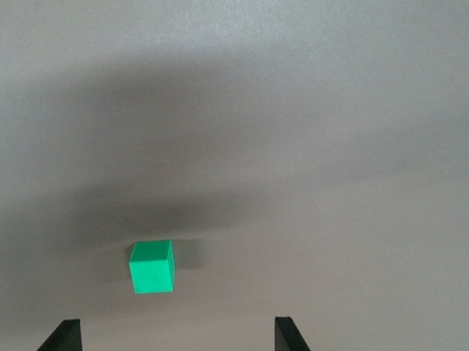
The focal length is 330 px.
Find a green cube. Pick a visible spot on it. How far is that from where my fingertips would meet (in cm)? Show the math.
Where the fingertips would meet: at (179, 324), depth ≈ 16.4 cm
Green cube: at (152, 266), depth ≈ 28.7 cm
Forward = object depth - fingertip depth = 28.7 - 16.4 = 12.3 cm
Right of the fingertips ≈ -3.2 cm
Down from the fingertips ≈ -0.6 cm
Total distance = √(forward² + right² + down²) = √(12.3² + (-3.2)² + (-0.6)²) = 12.7 cm
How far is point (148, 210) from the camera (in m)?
0.302
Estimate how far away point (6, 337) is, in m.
0.371
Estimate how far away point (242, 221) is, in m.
0.307
